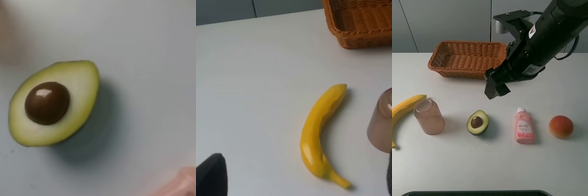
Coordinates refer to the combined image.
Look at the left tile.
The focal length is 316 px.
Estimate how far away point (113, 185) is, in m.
0.28
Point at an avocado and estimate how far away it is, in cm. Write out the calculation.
Pixel: (53, 102)
Edge pixels: (9, 126), (99, 81)
Span in the image = √((99 − 9)² + (126 − 81)²) = 101 px
Physical span ≈ 8.2 cm
Depth = focal length × physical span ÷ span in the image = 316 × 8.2 ÷ 101 = 25.7 cm
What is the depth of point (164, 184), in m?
0.27
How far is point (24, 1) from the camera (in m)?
0.30
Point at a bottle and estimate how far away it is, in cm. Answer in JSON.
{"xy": [186, 194], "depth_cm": 24.5}
